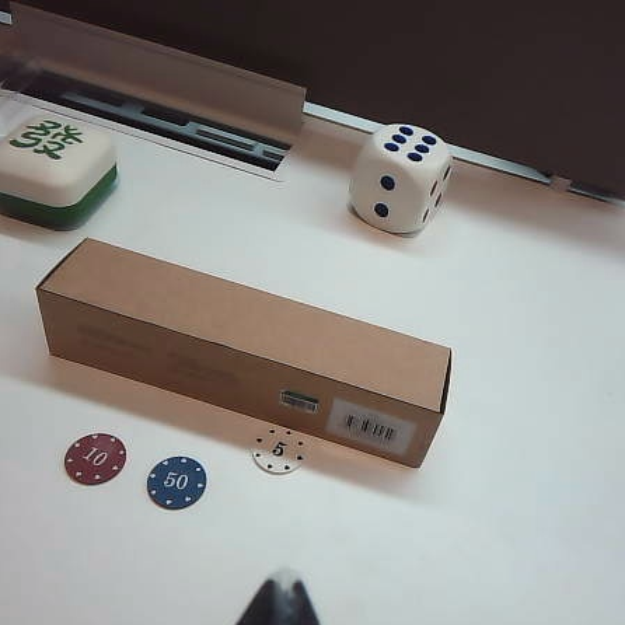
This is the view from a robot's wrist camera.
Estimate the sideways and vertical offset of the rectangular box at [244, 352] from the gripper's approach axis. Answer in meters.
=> Left 0.065 meters and down 0.156 meters.
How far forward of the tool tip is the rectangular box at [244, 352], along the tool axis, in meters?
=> 0.300 meters.
